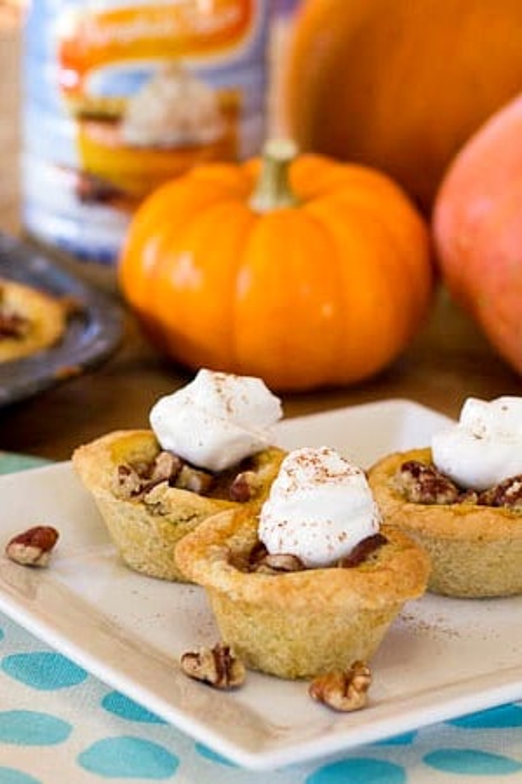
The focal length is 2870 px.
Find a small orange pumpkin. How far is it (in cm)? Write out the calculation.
Location: (279, 270)
Opposite edges: (122, 260), (432, 277)
Apparent size = √((432 − 122)² + (277 − 260)²) = 310 px
Real size ≈ 8.7 cm
Distance from the camera = focal length × real size / apparent size = 2870 × 8.7 / 310 = 80.5 cm
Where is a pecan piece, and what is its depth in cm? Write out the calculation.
Location: (214, 666)
Opposite edges: (181, 659), (244, 673)
Apparent size = √((244 − 181)² + (673 − 659)²) = 65 px
Real size ≈ 1.3 cm
Distance from the camera = focal length × real size / apparent size = 2870 × 1.3 / 65 = 57.4 cm
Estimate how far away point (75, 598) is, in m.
0.615
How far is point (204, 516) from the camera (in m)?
0.626
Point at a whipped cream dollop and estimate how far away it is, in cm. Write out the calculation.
Location: (216, 419)
Opposite edges: (153, 429), (281, 408)
Apparent size = √((281 − 153)² + (429 − 408)²) = 130 px
Real size ≈ 2.9 cm
Distance from the camera = focal length × real size / apparent size = 2870 × 2.9 / 130 = 64.0 cm
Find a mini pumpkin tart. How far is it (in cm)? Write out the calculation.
Location: (300, 593)
Opposite edges: (185, 574), (421, 593)
Apparent size = √((421 − 185)² + (593 − 574)²) = 237 px
Real size ≈ 4.8 cm
Distance from the camera = focal length × real size / apparent size = 2870 × 4.8 / 237 = 58.1 cm
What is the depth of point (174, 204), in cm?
81.8
